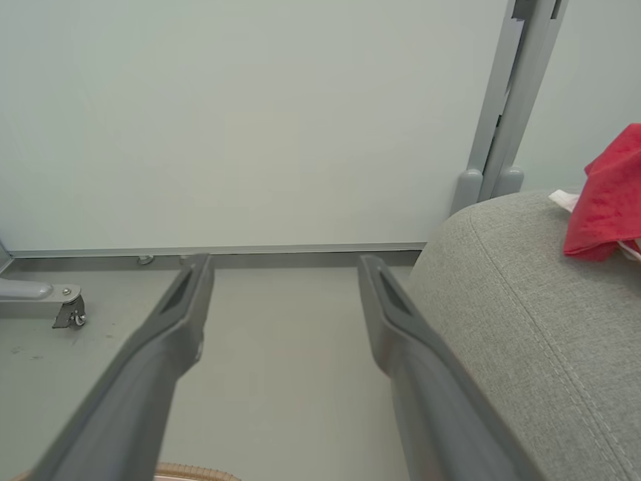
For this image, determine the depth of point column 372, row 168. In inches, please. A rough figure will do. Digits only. 26
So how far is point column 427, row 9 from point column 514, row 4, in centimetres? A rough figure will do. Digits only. 12
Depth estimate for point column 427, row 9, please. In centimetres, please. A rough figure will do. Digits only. 51
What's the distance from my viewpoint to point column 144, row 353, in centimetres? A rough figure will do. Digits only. 7
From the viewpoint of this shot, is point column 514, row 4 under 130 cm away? yes
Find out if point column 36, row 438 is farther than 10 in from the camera yes
